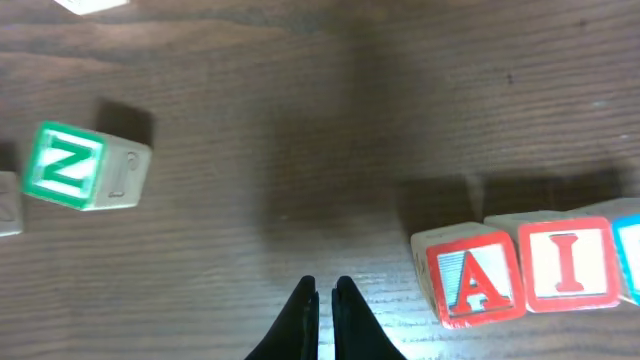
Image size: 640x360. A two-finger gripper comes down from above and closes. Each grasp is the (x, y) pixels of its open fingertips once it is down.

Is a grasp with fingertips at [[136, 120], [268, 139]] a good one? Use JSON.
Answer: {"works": false, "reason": "finger_hits_object"}

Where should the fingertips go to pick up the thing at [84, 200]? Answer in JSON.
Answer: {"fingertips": [[104, 237], [123, 101]]}

